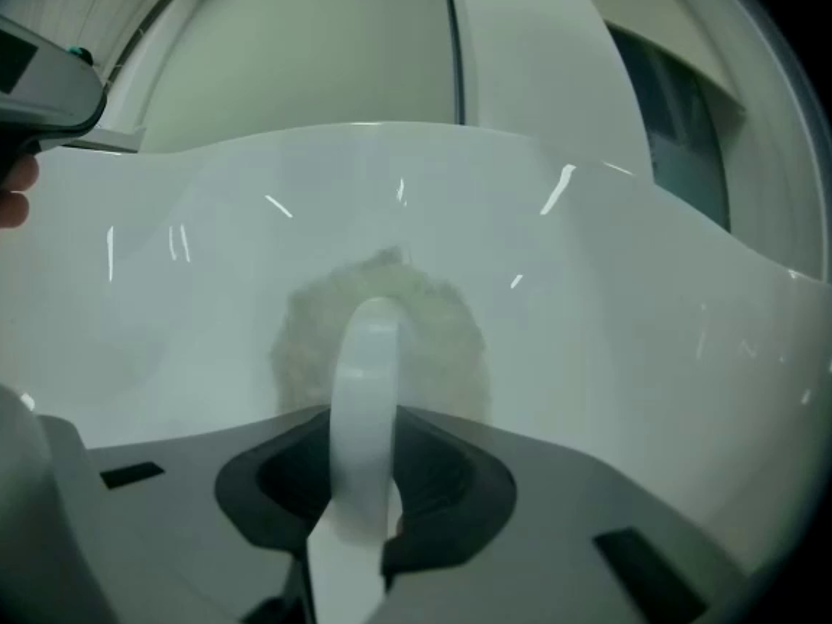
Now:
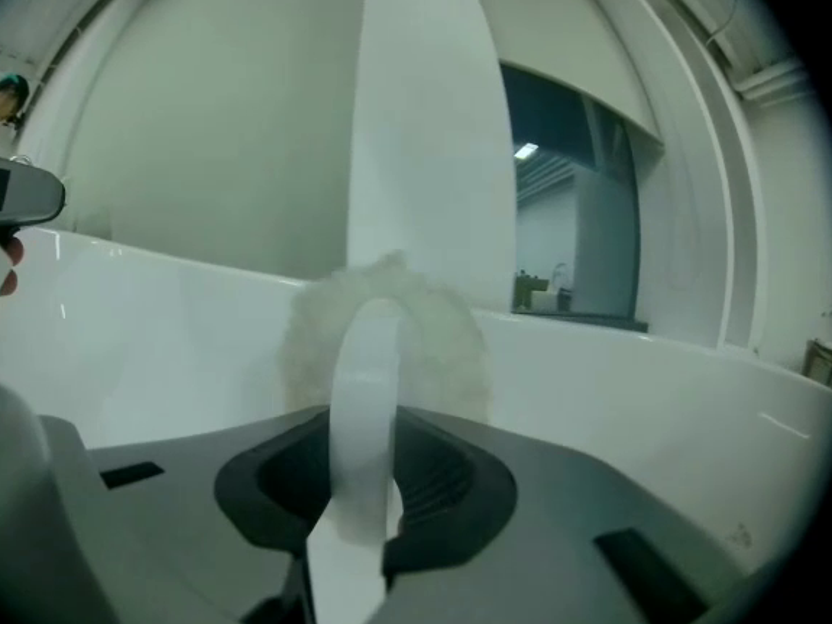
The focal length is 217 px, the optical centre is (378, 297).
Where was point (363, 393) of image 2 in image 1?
moved
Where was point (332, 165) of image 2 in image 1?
[416, 102]
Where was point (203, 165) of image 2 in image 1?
[277, 114]
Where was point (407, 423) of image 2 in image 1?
on the gripper
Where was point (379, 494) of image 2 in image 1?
on the gripper
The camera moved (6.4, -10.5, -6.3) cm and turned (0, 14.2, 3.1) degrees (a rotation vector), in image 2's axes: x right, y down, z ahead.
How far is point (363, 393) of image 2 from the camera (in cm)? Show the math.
Same point in image 1: it moved, so can't triangulate
Depth ~ 9.0 cm
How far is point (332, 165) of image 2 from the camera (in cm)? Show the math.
Same point in image 1: (416, 102)
Lens distortion: too large to triangulate
Depth ~ 40.3 cm
